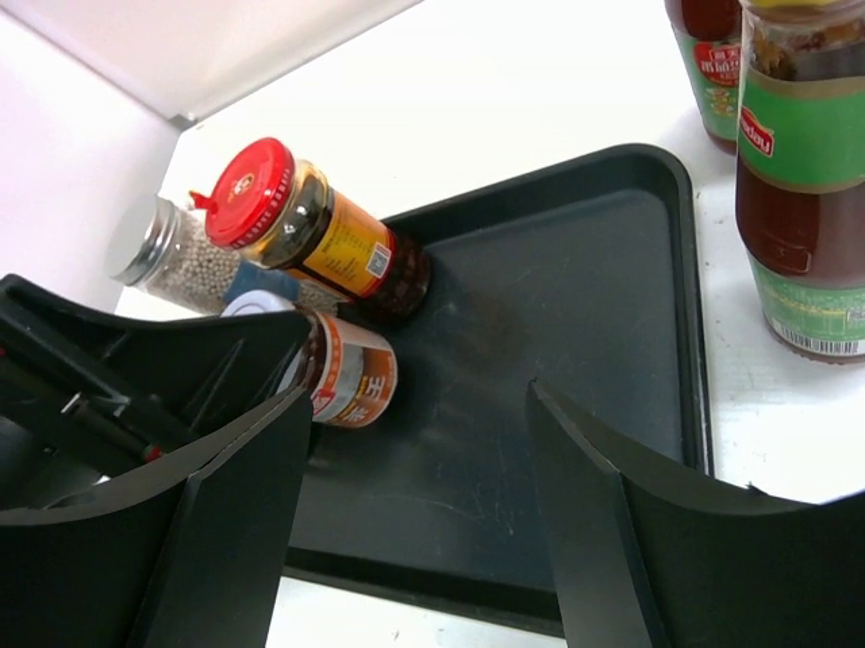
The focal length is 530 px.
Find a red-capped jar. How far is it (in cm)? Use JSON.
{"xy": [275, 209], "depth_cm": 26.6}
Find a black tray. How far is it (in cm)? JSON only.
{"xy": [565, 284], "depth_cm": 30.3}
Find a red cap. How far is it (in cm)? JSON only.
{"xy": [248, 201], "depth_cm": 27.1}
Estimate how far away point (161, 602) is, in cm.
6.9
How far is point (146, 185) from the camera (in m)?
0.788
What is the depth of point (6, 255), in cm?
64.4
